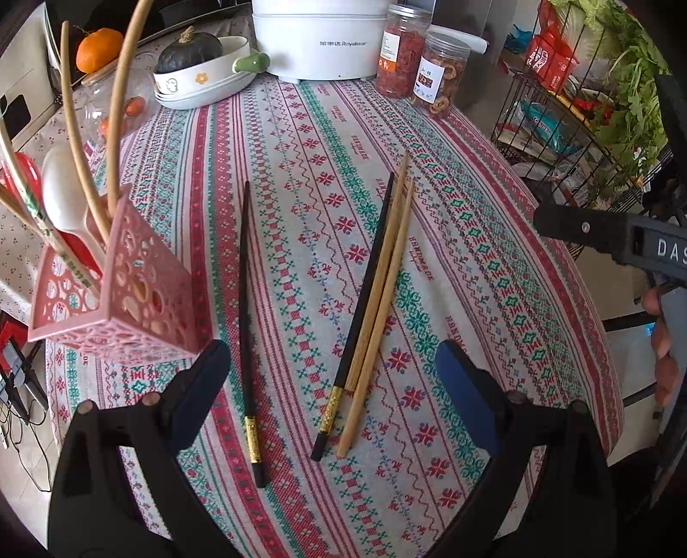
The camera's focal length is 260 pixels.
Does the spot at pixel (254, 298) or the spot at pixel (372, 397) sit farther from the camera?
spot at pixel (254, 298)
I need to know: is the spot at pixel (383, 365) nearer the camera than the spot at pixel (449, 371) is? Return a boolean.
False
How far into the scene is the spot at pixel (514, 355), counting from the camera, in centimetres?
16.4
Tell me how far it is between the spot at pixel (449, 371) and the spot at pixel (383, 365). Measure in centimetres.
7.3
Check the photo: how much farther is the spot at pixel (382, 261) than the spot at pixel (182, 291), in centimetres?
2.8
How far is the spot at pixel (514, 355) to the spot at pixel (382, 261), in centimetres?
13.3
